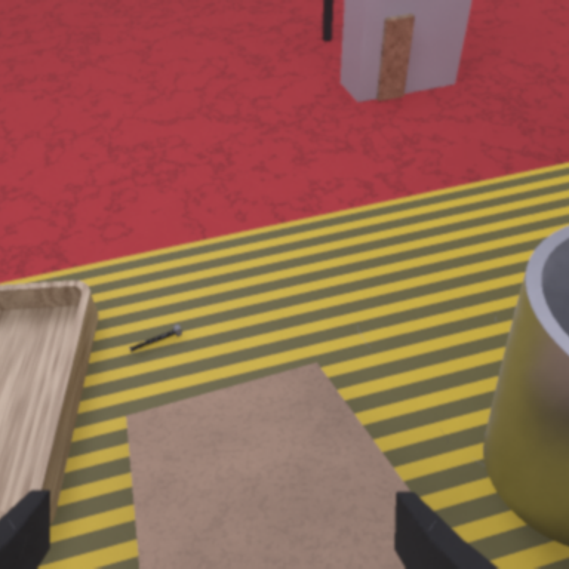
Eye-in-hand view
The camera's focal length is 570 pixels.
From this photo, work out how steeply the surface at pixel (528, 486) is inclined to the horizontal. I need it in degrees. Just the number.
84
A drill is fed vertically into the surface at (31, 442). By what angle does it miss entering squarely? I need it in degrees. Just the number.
0
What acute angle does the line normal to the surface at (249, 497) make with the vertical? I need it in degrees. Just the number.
20
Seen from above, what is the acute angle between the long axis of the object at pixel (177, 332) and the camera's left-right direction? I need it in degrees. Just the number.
29
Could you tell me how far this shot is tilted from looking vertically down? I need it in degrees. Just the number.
46
